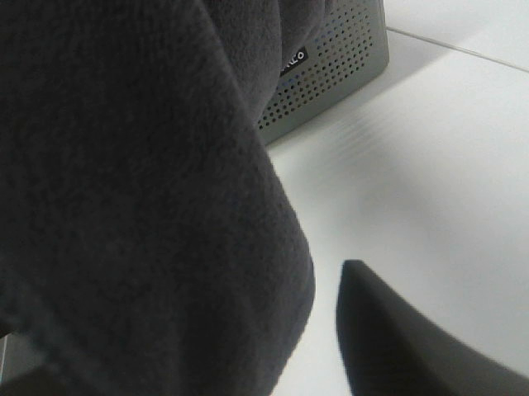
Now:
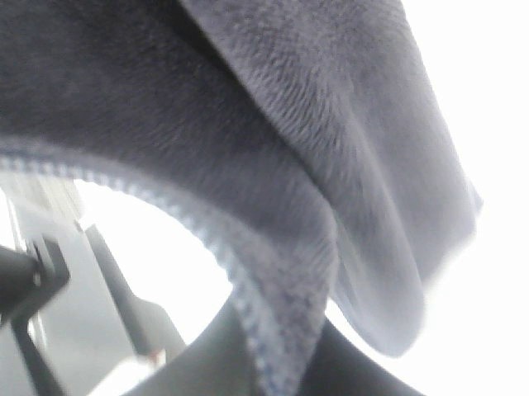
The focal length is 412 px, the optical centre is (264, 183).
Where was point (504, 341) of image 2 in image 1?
out of view
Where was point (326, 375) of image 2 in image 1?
on the gripper
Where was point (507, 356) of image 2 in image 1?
out of view
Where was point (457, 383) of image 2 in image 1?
out of view
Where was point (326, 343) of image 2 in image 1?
on the gripper
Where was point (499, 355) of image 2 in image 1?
out of view
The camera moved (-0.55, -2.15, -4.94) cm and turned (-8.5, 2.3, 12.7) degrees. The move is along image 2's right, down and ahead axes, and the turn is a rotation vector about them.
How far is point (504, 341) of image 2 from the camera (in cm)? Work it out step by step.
In image 1: out of view, so can't triangulate
Depth by eye: about 30.7 cm
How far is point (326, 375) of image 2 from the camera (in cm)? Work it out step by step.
In image 1: it moves with the camera, so can't triangulate
Depth by eye: about 6.5 cm
